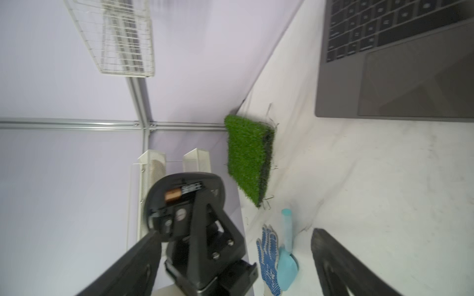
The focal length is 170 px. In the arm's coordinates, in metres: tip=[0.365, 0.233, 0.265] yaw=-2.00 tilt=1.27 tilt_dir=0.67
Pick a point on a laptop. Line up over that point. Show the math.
Laptop: pixel (397, 63)
Where the gripper would land: (455, 195)
Offset right in the image ≈ -0.044 m
Offset up in the image ≈ 0.147 m
Image right, in the arm's axes = (cos(yaw), sin(yaw)) = (cos(-2.00), sin(-2.00)) = (-0.416, -0.909)
Image up, in the arm's axes = (-sin(yaw), cos(yaw)) = (0.909, -0.416)
Move = offset right * image right + offset up * image up = -0.044 * (-0.416, -0.909) + 0.147 * (0.909, -0.416) = (0.152, -0.021) m
Goal = tip + move = (0.365, 0.233) + (0.152, -0.021) = (0.517, 0.212) m
Distance to move = sqrt(0.152^2 + (-0.021)^2) = 0.153 m
Lined up before the move (within 0.02 m)? 0.153 >= 0.02, so no
